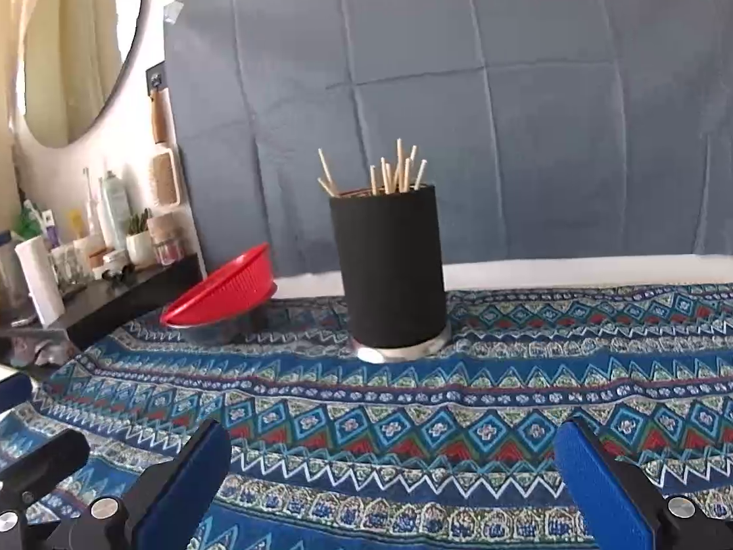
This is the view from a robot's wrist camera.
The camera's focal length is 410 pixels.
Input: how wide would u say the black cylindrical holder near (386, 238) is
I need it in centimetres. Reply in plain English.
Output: Width-wise, the black cylindrical holder near (386, 238) comes in at 9.9 centimeters.
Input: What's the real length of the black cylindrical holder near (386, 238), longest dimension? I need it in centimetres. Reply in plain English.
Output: In the real world, the longest dimension of the black cylindrical holder near (386, 238) is about 15.0 centimeters.
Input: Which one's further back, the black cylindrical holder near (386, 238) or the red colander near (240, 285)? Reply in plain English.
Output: Out of the black cylindrical holder near (386, 238) and the red colander near (240, 285), the one further from the camera is the red colander.
